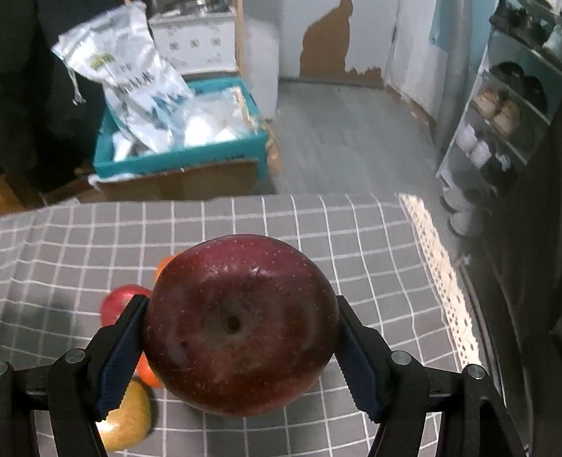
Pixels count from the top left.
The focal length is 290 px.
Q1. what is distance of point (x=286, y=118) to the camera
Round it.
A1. approximately 50 inches

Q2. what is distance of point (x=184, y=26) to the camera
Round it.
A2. approximately 22 inches

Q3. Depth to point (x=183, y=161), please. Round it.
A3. approximately 20 inches

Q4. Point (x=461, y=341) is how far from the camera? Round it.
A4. approximately 11 inches

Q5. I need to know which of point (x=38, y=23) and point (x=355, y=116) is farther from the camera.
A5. point (x=355, y=116)

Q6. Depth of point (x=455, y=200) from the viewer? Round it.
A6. approximately 39 inches

